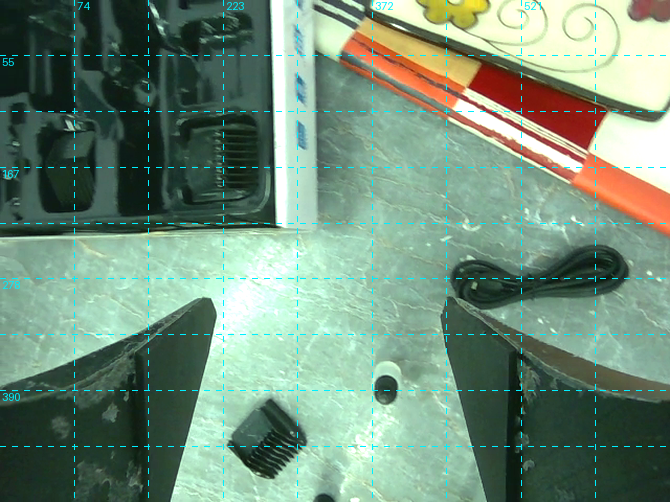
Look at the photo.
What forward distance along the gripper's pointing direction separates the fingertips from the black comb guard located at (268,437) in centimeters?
1.3
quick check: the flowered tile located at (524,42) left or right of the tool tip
right
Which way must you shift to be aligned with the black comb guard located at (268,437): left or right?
left
